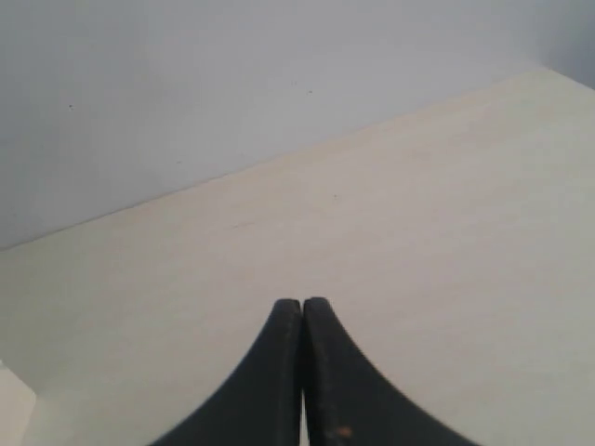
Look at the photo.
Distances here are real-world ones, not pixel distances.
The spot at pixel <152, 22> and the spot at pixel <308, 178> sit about 27.0 centimeters from each other.
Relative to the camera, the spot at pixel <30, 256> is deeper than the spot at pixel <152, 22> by 9.7 centimeters.
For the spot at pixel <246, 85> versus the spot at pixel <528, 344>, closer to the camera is the spot at pixel <528, 344>.
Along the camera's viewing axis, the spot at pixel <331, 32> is 59.5 centimeters out.
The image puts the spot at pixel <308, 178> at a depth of 61.0 centimeters.
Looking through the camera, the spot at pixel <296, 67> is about 61.3 centimeters away.
